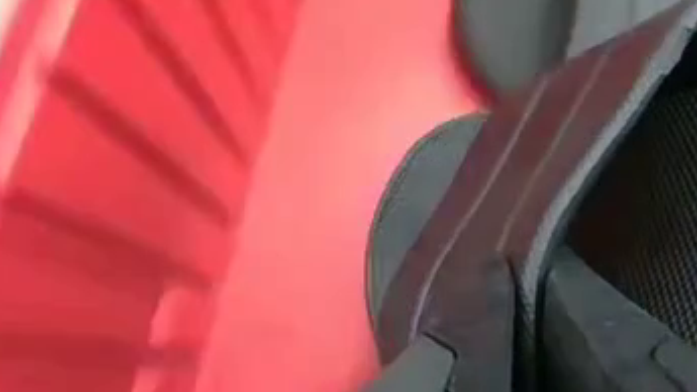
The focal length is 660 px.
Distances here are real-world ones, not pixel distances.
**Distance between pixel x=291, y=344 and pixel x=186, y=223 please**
About 8.7 centimetres apart.

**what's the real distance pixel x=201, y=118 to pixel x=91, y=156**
Close to 8.1 centimetres.

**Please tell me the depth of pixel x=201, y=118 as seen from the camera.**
28.8 centimetres, roughly.

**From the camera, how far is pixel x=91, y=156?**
Roughly 21.1 centimetres.

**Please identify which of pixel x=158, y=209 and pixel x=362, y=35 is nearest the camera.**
Pixel x=158, y=209 is nearer the lens.

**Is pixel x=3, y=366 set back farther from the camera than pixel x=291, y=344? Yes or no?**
No.

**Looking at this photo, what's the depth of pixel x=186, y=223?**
29.7 centimetres or so.

